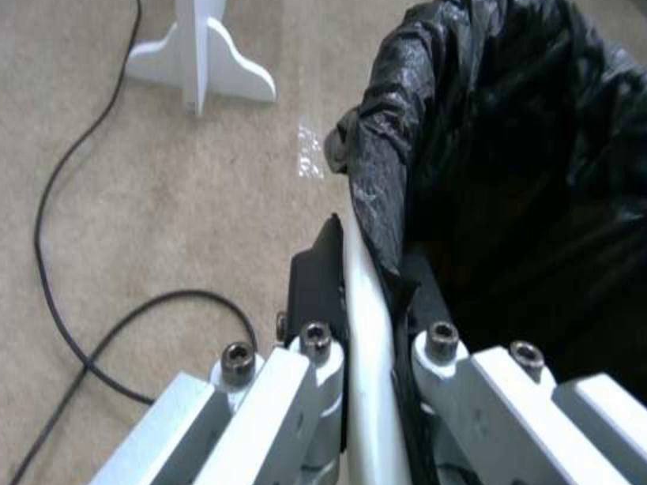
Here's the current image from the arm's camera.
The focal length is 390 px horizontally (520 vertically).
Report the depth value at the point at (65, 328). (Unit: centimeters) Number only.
46.8
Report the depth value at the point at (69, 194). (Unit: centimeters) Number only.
57.0
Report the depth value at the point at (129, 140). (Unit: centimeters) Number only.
65.1
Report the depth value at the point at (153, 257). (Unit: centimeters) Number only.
54.3
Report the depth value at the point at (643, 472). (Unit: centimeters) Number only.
6.4
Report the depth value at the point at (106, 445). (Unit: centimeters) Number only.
41.2
